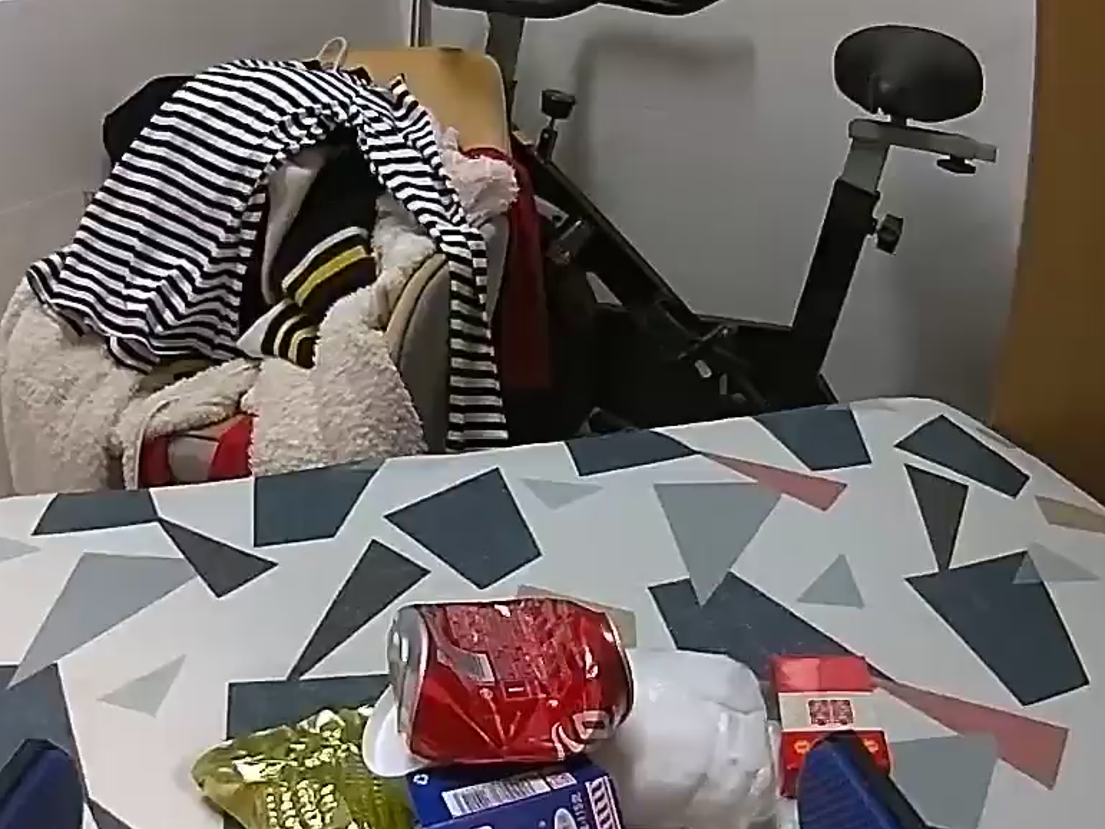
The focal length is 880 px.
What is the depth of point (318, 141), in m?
0.938
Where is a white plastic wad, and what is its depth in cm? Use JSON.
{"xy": [705, 747], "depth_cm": 38.1}
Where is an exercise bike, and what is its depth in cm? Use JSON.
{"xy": [827, 271], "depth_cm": 110.0}
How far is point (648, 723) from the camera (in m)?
0.391
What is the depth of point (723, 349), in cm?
106.6
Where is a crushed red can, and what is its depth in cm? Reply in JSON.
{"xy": [506, 681], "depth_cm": 35.9}
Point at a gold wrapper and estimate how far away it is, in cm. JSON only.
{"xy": [316, 821], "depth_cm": 38.6}
